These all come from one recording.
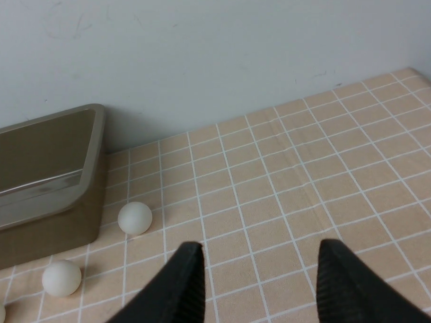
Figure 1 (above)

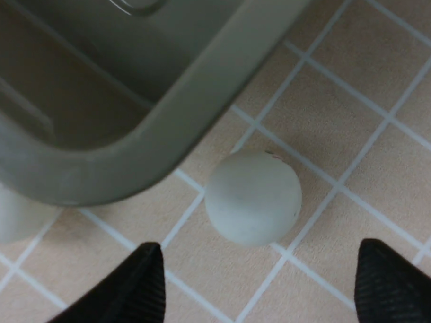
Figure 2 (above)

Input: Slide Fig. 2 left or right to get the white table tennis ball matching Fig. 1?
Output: left
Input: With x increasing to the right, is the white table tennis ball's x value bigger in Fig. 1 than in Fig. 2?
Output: no
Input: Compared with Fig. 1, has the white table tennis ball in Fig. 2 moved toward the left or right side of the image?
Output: right
